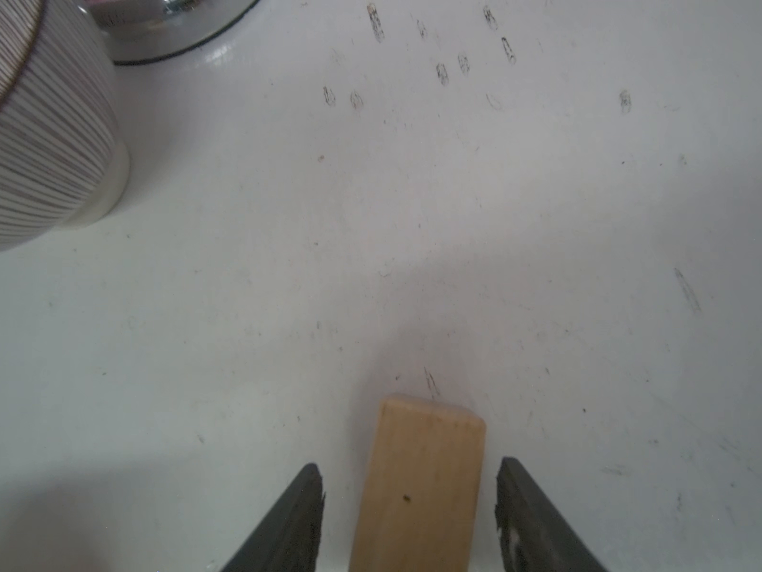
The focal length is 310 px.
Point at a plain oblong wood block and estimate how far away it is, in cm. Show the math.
Pixel: (419, 499)
Opposite edges: (365, 481), (476, 502)
Span in pixels = sqrt((476 - 365)^2 + (502 - 481)^2) = 113 px
Actual span ≈ 2.8 cm
Distance = focal length * actual span / span in pixels = 310 * 2.8 / 113 = 7.7 cm
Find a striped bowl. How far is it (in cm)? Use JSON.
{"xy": [45, 104], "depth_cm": 8.6}
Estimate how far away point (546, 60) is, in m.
0.140
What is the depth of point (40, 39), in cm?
8.3
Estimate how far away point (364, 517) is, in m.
0.082
